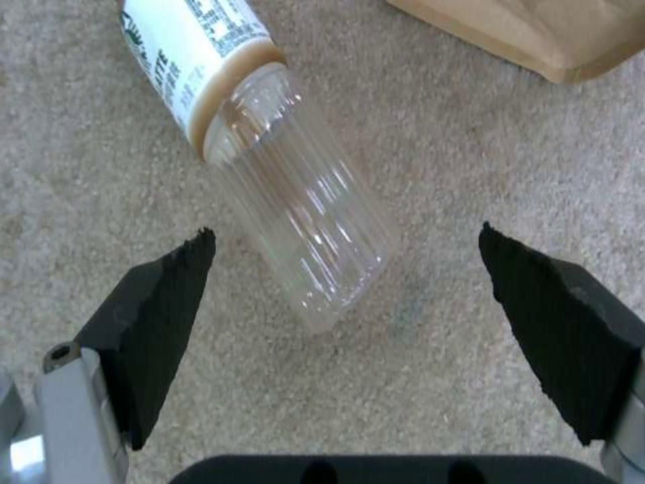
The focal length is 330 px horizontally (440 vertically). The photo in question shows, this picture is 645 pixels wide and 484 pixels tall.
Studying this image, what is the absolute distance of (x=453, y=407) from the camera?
176 millimetres

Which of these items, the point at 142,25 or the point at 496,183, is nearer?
the point at 142,25

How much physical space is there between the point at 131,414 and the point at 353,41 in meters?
0.175

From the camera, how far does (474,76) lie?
7.76 inches

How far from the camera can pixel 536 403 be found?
0.182 m

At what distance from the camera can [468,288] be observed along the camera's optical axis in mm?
183

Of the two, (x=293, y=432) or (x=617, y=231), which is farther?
(x=617, y=231)

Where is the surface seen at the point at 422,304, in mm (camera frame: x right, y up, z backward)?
(54, -26, -179)

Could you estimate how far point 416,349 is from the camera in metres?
0.176

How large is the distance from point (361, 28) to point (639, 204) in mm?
191

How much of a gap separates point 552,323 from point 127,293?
4.52 inches

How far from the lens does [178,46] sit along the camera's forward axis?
0.385 ft

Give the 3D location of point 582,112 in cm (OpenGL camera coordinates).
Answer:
(16.3, 6.1, -20.4)

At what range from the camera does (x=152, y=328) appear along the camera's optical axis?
3.31 inches

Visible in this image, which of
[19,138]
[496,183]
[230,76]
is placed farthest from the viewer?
[496,183]

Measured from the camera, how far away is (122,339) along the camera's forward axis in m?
0.072

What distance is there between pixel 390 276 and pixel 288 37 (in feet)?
0.379

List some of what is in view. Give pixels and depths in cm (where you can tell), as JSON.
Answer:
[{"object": "bottle", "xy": [295, 201]}, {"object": "brown paper bag", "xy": [537, 33], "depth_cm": 18.4}]
